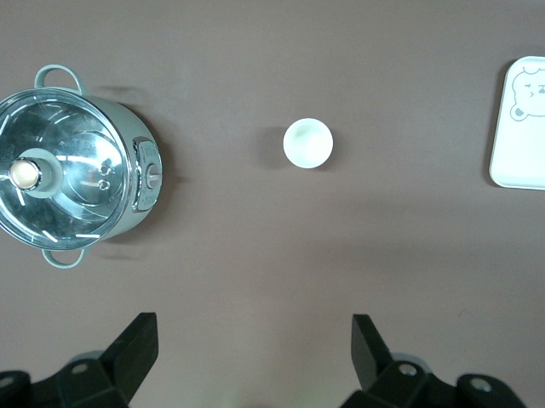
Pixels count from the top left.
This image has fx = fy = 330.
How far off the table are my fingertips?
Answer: 457mm
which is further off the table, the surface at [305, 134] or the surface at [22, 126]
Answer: the surface at [22, 126]
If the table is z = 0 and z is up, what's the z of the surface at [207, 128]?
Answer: 0mm
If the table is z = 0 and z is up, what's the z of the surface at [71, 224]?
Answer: 95mm
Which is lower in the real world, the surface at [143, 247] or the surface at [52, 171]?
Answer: the surface at [143, 247]
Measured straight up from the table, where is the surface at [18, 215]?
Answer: 124mm
